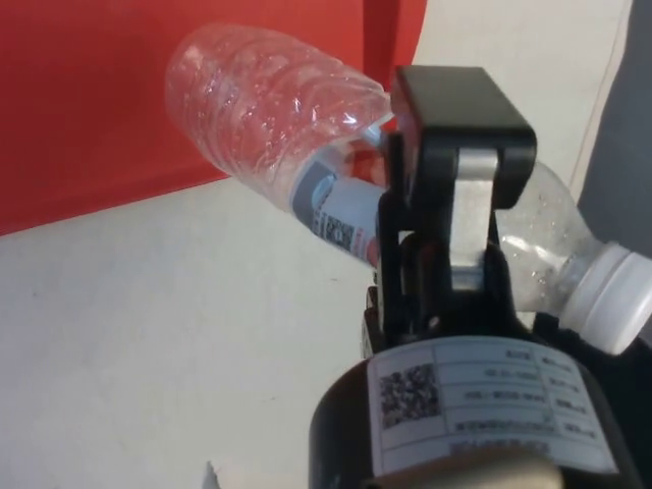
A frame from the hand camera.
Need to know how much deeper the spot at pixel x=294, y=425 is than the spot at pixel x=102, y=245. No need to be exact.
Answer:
0.24 meters
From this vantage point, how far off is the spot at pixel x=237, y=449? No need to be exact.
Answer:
0.69 meters
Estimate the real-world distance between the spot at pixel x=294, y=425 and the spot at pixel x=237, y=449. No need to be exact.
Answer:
0.07 meters
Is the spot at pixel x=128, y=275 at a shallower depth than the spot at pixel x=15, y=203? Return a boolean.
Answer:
false
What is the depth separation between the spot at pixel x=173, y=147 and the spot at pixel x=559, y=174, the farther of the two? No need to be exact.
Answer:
0.19 meters
